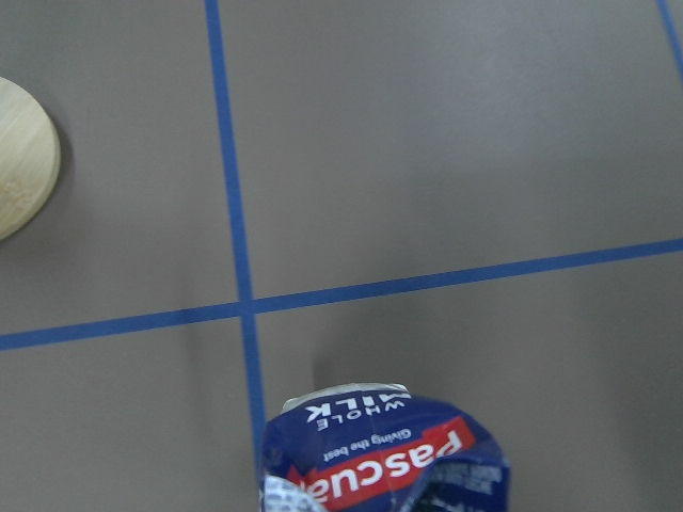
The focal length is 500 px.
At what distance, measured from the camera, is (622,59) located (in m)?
0.431

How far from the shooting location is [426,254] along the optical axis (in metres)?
0.367

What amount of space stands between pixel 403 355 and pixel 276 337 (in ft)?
0.294

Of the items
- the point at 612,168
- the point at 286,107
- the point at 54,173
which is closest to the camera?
the point at 54,173

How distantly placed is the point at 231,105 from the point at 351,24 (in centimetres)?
12.1

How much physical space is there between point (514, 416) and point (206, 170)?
0.922 ft

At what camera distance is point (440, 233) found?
1.222ft

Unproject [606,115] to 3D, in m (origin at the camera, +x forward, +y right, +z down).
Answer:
(0.416, 0.222, -0.120)

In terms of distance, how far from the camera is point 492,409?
349 millimetres

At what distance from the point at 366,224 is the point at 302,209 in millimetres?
48

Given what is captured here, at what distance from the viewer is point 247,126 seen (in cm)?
36.9

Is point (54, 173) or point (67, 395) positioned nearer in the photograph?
point (67, 395)

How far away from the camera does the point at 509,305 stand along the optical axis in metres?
0.368

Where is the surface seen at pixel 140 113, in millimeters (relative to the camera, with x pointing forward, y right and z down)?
(360, -146, -105)

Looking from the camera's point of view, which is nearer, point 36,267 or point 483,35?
point 36,267

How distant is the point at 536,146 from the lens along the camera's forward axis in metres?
0.400

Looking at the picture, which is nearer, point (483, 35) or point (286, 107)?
point (286, 107)

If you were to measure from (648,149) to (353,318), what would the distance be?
28.9cm

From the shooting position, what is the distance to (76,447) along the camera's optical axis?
1.009 feet

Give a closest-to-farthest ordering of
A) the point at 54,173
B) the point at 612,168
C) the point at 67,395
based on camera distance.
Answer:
the point at 67,395 < the point at 54,173 < the point at 612,168

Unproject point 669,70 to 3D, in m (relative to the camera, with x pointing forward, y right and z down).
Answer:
(0.436, 0.289, -0.166)

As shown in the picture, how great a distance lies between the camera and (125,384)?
1.048ft

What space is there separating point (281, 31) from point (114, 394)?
0.959ft
